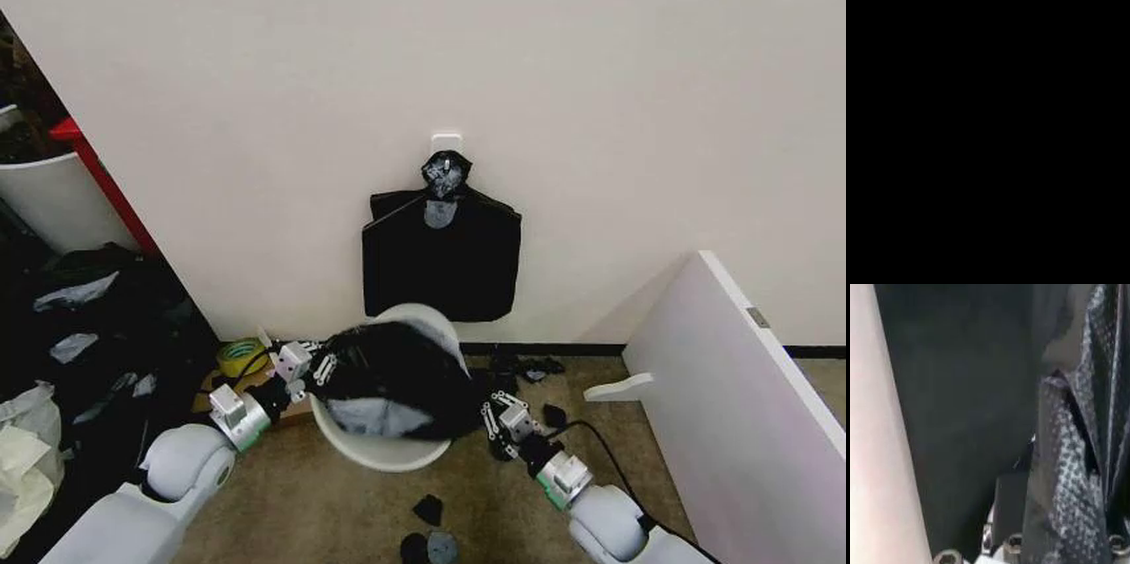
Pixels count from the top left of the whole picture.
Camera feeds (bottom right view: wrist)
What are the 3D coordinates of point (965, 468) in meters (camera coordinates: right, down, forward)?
(-0.020, 0.029, 0.290)

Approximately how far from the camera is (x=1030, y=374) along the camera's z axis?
300 mm

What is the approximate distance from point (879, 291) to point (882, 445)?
0.092 meters

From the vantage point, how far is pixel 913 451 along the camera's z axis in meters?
0.273

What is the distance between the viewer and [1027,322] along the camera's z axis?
0.950 feet

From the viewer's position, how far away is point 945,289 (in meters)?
0.258

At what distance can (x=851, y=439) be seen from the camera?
0.901ft

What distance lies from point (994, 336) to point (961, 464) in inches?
3.29

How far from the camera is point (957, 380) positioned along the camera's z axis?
0.275 m

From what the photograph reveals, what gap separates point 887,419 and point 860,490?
0.049 metres

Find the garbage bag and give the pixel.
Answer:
(1065, 525)

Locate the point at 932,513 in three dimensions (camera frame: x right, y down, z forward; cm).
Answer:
(-4.7, 5.6, 28.6)

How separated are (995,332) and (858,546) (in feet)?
0.576

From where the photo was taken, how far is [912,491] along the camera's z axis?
31.0cm

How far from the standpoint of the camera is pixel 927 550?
327mm
